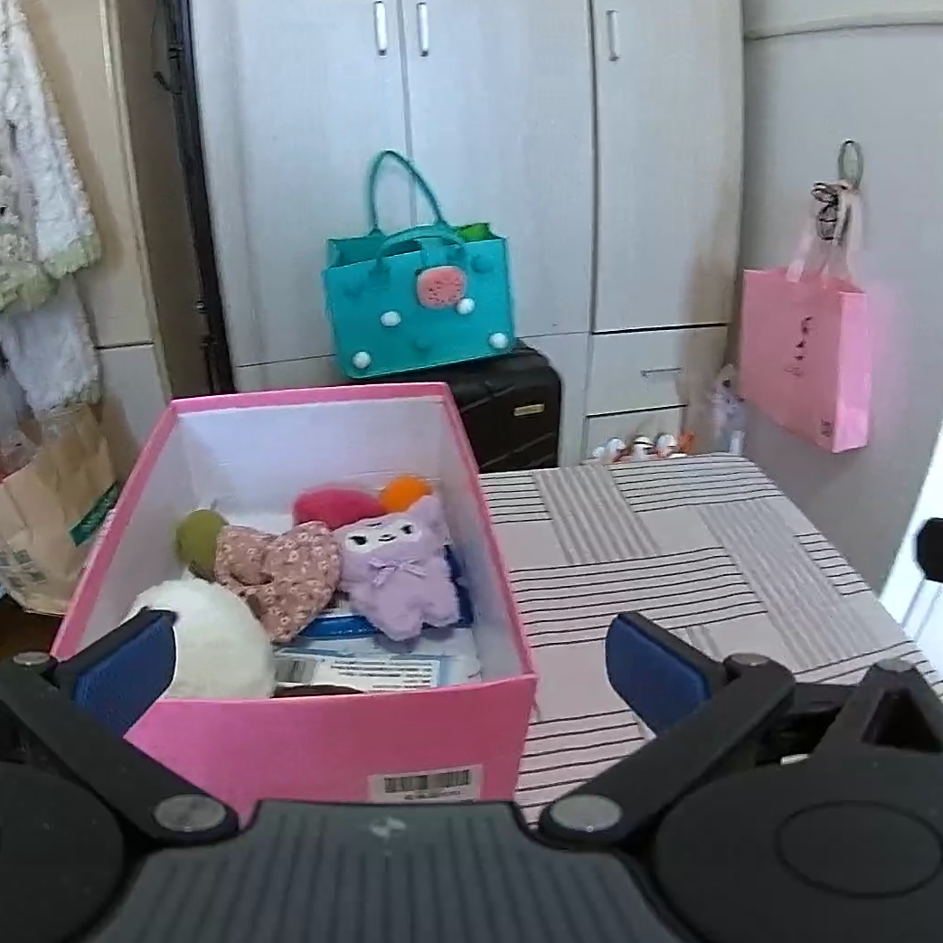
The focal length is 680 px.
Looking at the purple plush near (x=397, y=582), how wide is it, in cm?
6.5

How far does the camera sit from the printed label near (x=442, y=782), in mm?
272

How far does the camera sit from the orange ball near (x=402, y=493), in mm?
501

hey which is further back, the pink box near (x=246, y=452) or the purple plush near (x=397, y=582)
pink box

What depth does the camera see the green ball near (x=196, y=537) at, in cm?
46.3

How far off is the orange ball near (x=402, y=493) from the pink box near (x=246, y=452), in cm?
12.2

